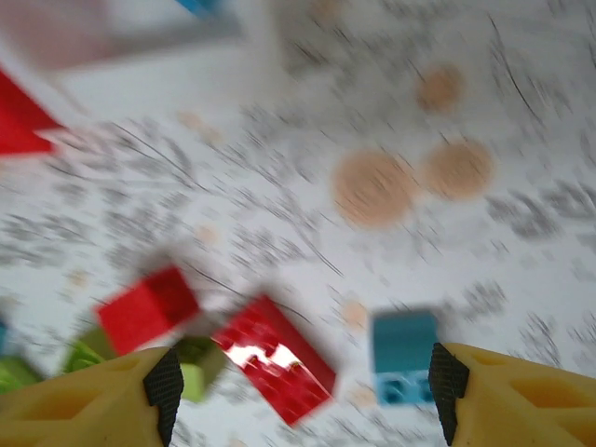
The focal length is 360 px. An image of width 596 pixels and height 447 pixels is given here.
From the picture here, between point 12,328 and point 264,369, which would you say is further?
point 12,328

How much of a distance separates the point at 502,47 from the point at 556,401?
149 millimetres

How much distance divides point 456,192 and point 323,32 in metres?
0.100

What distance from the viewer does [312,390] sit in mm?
183

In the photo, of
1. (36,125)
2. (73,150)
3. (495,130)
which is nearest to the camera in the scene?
(495,130)

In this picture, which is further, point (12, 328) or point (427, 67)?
point (12, 328)

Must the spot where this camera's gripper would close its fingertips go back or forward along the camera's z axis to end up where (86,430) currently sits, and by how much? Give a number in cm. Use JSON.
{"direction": "back", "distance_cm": 3.7}

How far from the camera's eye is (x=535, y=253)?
16.8cm

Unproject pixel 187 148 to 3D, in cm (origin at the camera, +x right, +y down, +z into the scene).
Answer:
(-6.3, -4.1, 20.1)

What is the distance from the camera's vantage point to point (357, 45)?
0.567ft

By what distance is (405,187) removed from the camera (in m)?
0.177

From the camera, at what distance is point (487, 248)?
0.173 m

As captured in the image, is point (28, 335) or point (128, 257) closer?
point (128, 257)

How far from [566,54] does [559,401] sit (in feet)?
0.494

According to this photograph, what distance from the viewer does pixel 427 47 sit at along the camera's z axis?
16.6 centimetres

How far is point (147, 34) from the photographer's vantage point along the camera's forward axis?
0.646 ft

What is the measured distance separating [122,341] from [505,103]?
0.729 feet

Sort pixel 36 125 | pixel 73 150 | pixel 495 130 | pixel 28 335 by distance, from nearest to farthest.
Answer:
pixel 495 130 < pixel 36 125 < pixel 73 150 < pixel 28 335

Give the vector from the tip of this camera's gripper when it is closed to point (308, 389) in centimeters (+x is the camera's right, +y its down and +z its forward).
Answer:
(0.3, 4.9, 9.0)

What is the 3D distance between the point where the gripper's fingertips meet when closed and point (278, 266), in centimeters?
10.7

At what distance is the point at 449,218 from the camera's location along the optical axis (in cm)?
17.5

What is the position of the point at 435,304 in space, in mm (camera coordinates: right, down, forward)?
(68, 41, 182)

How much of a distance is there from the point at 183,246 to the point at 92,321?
0.088 metres

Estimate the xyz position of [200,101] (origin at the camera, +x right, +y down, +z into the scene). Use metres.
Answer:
(-0.046, -0.056, 0.165)

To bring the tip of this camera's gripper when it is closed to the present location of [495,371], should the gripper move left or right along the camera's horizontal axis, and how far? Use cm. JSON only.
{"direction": "right", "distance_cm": 3.8}

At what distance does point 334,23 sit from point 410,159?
7.5 centimetres

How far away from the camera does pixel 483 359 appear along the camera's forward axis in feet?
0.259
